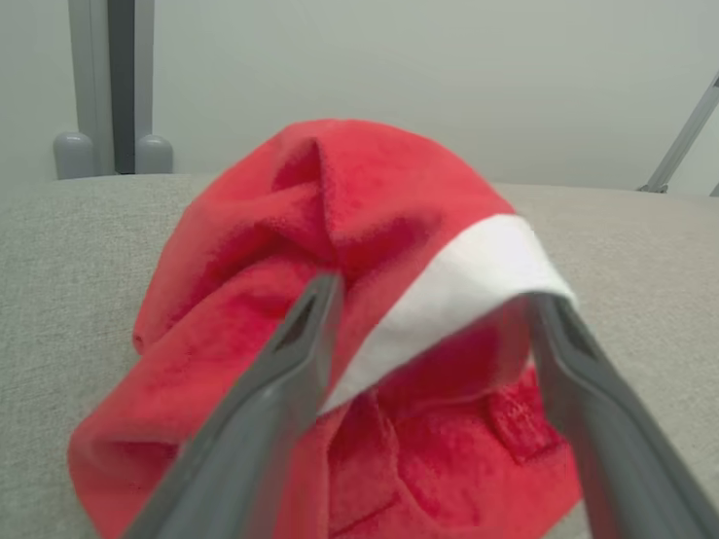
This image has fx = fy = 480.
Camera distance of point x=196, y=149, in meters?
0.644 meters from the camera.
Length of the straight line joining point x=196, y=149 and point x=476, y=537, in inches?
Best guess: 23.8 inches.
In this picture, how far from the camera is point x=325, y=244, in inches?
That's 5.1 inches.
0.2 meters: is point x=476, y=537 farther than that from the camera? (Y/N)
N
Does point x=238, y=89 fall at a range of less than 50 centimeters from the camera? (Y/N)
N
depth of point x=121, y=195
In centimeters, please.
It's roughly 32.9 centimeters from the lens.
